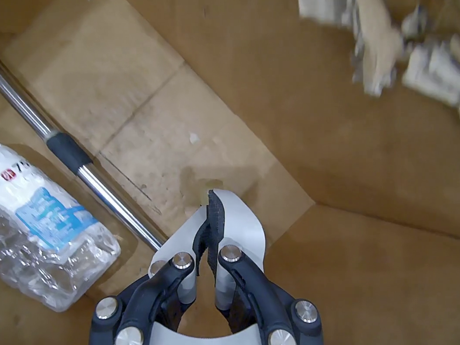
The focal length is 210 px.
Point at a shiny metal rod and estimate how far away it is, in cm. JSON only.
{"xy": [45, 126], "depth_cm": 17.0}
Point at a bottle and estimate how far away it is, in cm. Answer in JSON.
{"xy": [12, 222], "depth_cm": 14.7}
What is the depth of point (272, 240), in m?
0.217
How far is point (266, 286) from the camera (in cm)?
7.7
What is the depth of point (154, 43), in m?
0.175
